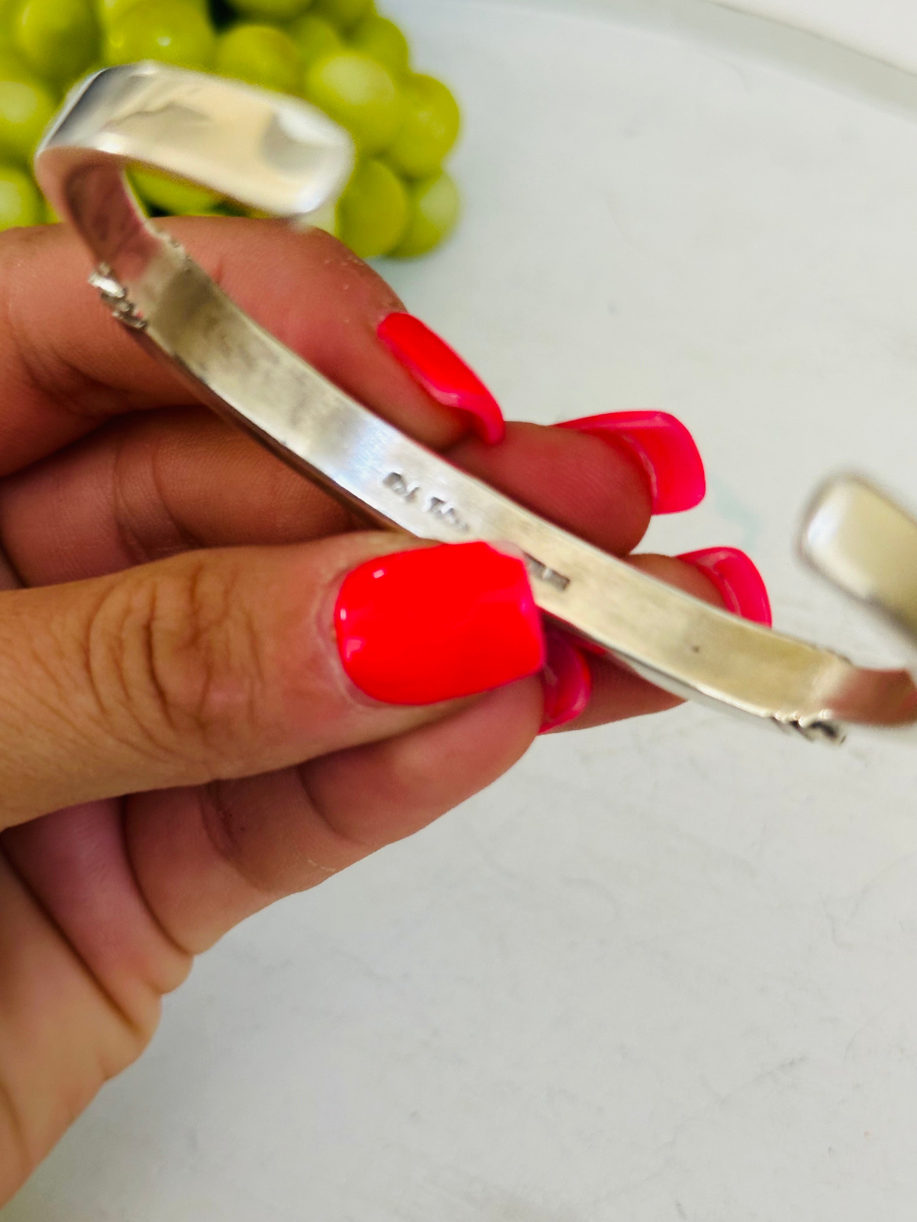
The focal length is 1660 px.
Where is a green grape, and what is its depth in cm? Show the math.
Pixel: (357, 98)
Edge pixels: (320, 60), (394, 137)
Size in pixels = √((394 - 320)² + (137 - 60)²) = 107 px
Physical size ≈ 2.0 cm
Distance = focal length · physical size / size in pixels = 1660 · 2.0 / 107 = 31.0 cm
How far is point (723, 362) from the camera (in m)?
0.350
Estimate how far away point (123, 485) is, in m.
0.280
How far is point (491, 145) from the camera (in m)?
0.378
